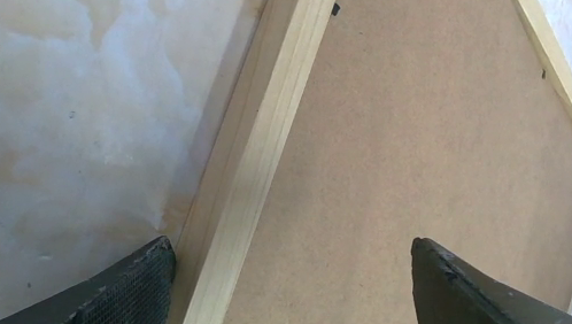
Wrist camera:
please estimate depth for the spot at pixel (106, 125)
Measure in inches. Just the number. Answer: 5
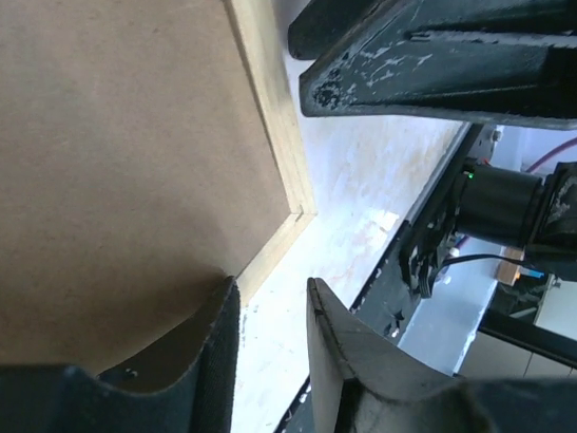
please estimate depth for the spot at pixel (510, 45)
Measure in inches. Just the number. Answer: 5
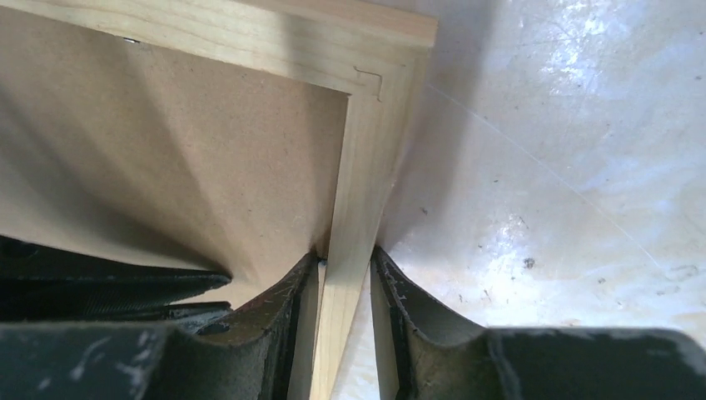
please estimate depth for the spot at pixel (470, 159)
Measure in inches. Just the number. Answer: 4
